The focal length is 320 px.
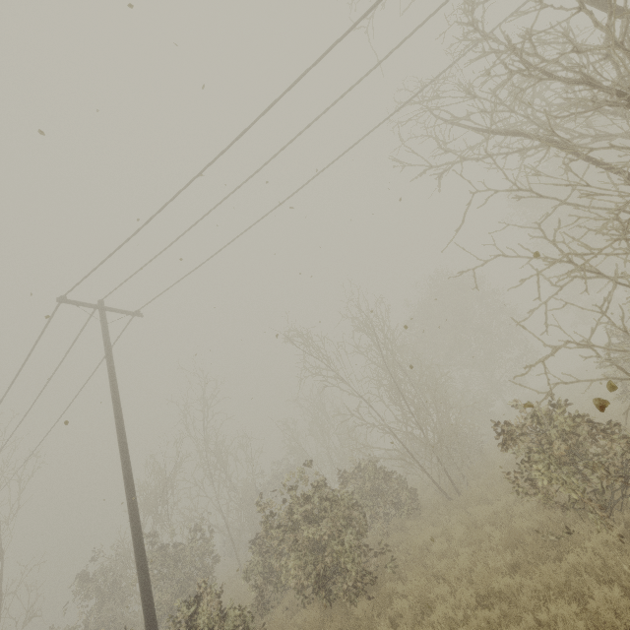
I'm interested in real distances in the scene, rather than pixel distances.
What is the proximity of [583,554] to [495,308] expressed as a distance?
29.2 m

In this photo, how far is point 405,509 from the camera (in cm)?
1409

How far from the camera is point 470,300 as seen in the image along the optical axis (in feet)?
101

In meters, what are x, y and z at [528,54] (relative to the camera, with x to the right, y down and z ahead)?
(3.07, -3.75, 4.54)

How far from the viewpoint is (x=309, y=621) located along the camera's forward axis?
7914 millimetres

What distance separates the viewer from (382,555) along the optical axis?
396 inches

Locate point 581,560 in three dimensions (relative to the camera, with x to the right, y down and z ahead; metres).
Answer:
(4.63, 4.27, 5.48)

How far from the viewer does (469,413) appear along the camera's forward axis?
2677cm

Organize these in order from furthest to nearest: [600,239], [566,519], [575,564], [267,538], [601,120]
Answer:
[601,120]
[600,239]
[267,538]
[566,519]
[575,564]

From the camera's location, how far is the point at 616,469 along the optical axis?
6.27 m

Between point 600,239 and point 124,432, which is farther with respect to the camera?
point 600,239

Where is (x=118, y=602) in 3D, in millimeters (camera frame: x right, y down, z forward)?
(-10014, 14682, 16062)

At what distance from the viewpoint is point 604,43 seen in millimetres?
4500

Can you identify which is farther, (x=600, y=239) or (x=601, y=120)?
(x=601, y=120)

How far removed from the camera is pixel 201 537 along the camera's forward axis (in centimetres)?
1566

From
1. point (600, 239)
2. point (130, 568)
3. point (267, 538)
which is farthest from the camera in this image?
point (600, 239)

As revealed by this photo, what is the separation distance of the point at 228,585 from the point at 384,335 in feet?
54.2

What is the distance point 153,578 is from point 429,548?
12108 millimetres

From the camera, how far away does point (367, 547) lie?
9641 mm

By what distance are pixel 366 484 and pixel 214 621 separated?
738 centimetres

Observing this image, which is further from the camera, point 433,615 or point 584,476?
point 584,476

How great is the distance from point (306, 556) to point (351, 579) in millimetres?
1720
